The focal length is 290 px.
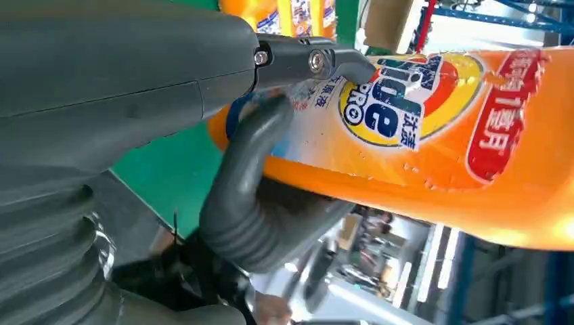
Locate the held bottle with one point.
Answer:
(433, 135)

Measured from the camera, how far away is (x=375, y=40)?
0.988m

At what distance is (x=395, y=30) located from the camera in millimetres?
934

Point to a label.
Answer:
(400, 101)
